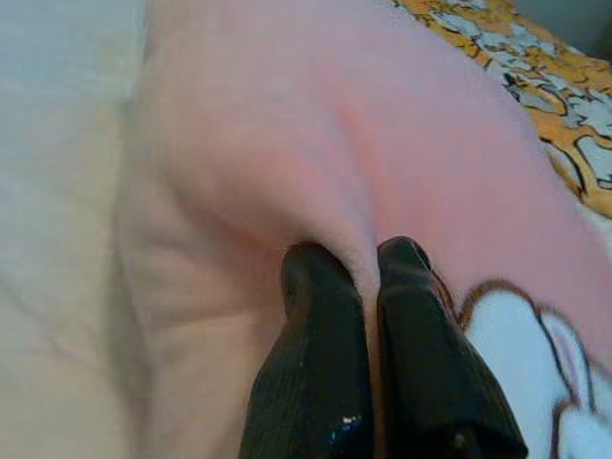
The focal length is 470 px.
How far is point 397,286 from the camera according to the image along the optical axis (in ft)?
0.256

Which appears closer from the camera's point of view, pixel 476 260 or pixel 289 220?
pixel 289 220

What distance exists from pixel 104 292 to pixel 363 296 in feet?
0.593

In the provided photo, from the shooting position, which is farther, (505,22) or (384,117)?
(505,22)

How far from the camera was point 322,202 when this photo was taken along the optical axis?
9.5cm

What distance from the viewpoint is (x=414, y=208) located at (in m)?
0.135

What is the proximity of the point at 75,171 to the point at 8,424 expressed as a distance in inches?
6.02

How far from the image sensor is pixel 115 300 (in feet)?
0.736

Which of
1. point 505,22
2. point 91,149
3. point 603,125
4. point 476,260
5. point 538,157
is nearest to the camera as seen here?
point 476,260

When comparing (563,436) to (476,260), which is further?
(476,260)

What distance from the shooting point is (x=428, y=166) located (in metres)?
0.149

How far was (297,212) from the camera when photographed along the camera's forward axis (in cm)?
9.7

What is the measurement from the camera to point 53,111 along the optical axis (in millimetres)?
317

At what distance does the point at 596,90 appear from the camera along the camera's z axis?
0.883 meters

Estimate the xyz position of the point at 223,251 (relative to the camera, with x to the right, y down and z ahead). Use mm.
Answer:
(-22, 6, 125)

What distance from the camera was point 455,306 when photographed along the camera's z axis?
4.61 inches

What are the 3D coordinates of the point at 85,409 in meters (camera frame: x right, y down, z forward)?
(-0.085, 0.070, 0.184)

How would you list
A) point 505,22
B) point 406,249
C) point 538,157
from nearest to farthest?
point 406,249 → point 538,157 → point 505,22

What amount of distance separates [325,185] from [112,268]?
0.173m

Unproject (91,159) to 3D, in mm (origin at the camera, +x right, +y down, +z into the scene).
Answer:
(-131, -43, 293)

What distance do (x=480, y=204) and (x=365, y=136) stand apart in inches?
1.67

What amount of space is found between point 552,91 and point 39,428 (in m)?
0.838

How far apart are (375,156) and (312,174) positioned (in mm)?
44
